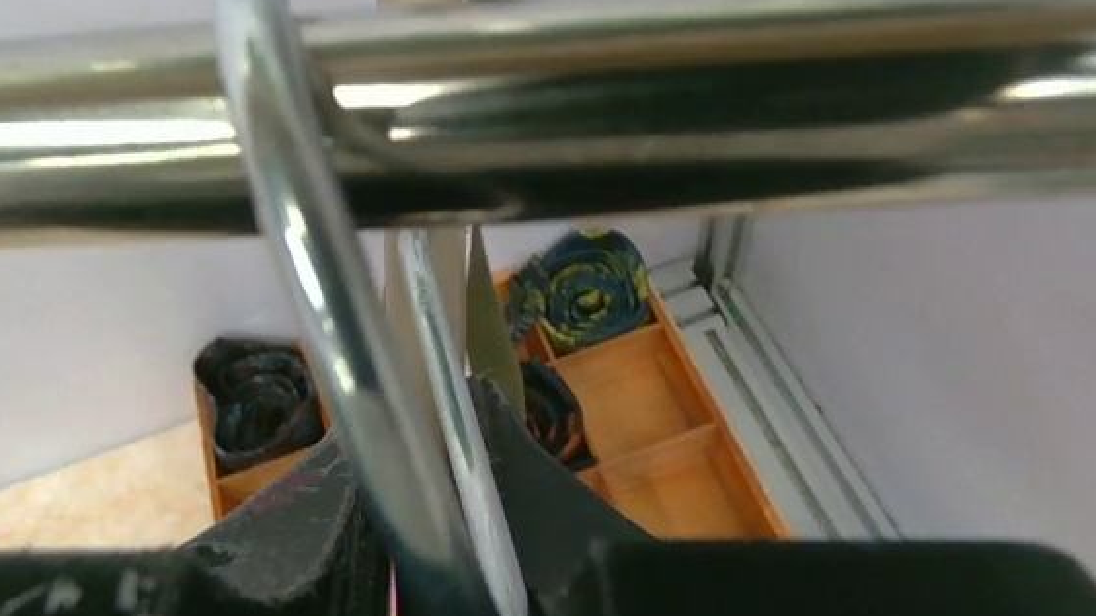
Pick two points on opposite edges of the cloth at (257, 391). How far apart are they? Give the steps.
Actual span ≈ 8.8 cm
Opposite edges: (245, 340), (273, 456)
Span in the image = √((273 − 245)² + (456 − 340)²) = 119 px
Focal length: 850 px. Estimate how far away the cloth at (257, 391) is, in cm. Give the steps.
Distance = focal length × actual span ÷ span in the image = 850 × 8.8 ÷ 119 = 62.9 cm
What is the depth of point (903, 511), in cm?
57.5
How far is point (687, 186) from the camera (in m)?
0.075
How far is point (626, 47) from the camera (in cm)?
7.2
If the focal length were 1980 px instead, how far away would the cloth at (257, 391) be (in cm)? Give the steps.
Distance = focal length × actual span ÷ span in the image = 1980 × 8.8 ÷ 119 = 146.4 cm
